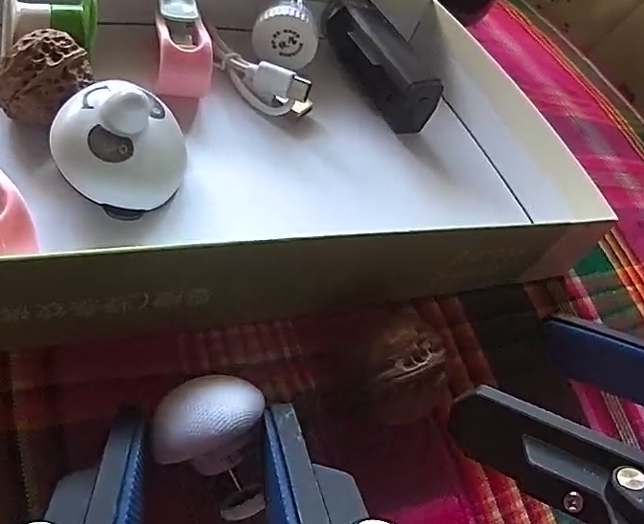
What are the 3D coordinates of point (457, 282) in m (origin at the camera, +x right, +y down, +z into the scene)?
(0.043, 0.006, 0.183)

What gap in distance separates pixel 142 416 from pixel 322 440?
0.050 meters

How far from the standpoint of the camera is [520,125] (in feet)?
0.786

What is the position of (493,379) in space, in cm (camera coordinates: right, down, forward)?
(5.5, 3.6, 17.9)

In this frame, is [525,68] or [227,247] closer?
[227,247]

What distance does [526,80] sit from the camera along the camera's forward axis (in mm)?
353

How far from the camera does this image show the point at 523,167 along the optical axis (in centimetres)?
24.3

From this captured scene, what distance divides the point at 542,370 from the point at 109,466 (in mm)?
150

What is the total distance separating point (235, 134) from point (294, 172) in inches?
0.97

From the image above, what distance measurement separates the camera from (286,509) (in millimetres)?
85

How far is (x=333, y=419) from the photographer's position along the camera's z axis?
0.147m

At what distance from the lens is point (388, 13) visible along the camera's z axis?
26.8 centimetres

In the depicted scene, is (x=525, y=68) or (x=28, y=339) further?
(x=525, y=68)

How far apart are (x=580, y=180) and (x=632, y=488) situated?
143 millimetres

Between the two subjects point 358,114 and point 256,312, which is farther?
point 358,114

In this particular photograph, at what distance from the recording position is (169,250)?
11.1 centimetres

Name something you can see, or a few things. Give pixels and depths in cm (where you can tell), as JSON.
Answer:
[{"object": "black block", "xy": [384, 64], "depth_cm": 22.9}, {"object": "green spool", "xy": [63, 16], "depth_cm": 16.5}, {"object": "green box", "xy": [203, 298], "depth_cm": 13.2}, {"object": "USB cable", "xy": [269, 83]}, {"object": "white panda dome", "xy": [118, 145], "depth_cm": 14.7}, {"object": "brown walnut", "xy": [403, 375], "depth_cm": 13.6}]

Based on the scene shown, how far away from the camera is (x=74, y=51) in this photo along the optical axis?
0.511 ft
